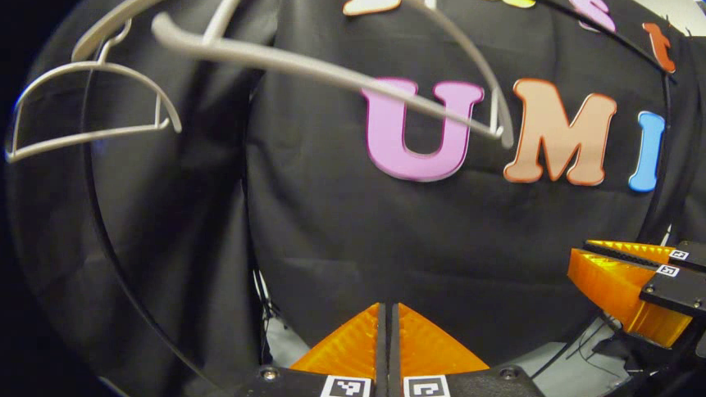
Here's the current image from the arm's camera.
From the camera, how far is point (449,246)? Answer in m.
0.642
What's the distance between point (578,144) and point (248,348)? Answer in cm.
117.2
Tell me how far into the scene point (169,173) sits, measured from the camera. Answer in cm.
47.8
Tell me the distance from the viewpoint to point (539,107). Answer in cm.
43.7
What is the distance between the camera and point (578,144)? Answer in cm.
43.6
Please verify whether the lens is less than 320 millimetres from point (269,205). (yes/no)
no
